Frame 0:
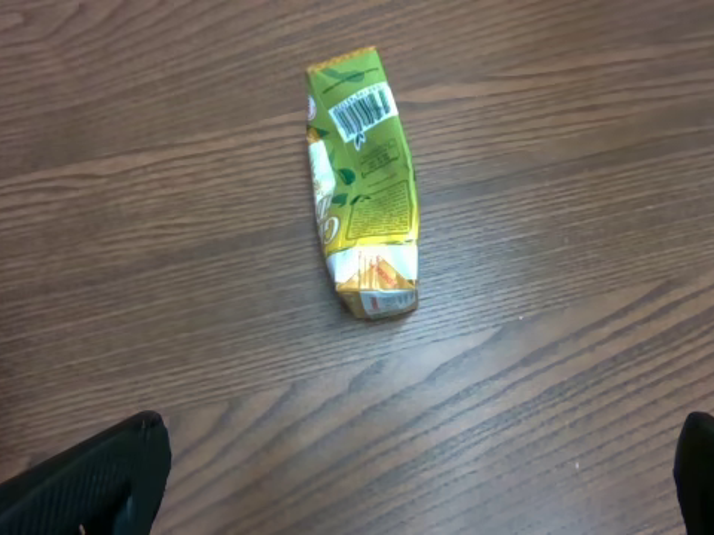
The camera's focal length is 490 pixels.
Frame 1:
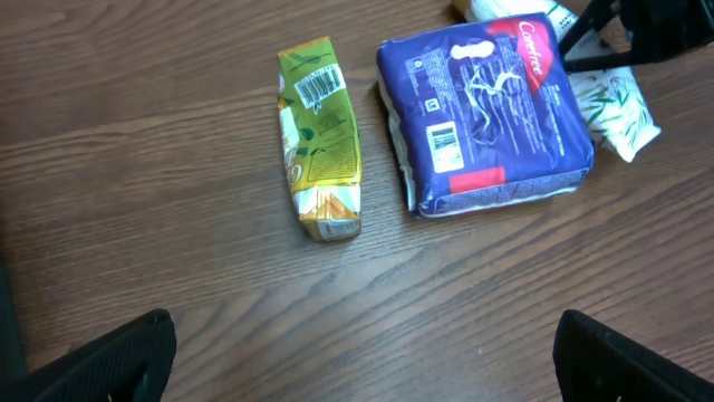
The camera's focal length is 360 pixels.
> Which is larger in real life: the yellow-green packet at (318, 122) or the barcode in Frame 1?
the yellow-green packet
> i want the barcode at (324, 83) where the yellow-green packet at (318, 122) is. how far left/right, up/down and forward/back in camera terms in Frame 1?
left: 0.4 cm; down: 2.5 cm; forward: 0.7 cm
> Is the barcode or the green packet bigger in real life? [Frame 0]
the green packet
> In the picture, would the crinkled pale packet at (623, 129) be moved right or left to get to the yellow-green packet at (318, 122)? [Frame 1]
left
